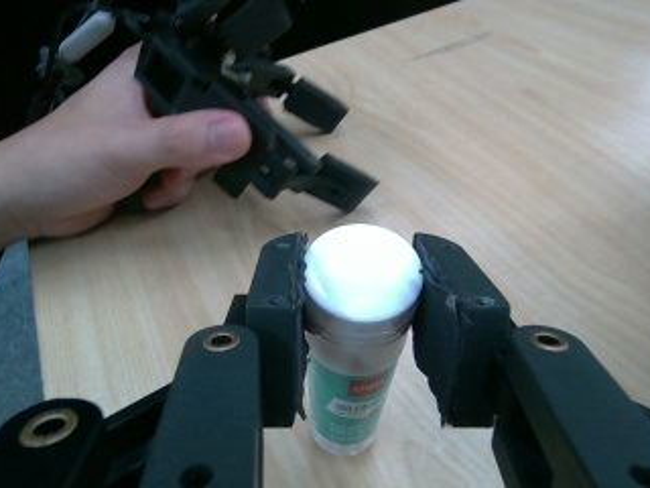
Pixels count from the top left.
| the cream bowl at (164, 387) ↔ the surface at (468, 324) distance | cream bowl not visible |
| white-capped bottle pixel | (360, 336) |
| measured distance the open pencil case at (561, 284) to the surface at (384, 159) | no open pencil case in view |
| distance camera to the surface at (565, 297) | 0.206 meters |
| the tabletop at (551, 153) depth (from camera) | 0.275 meters |
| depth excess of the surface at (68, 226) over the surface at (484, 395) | 0.169 meters |
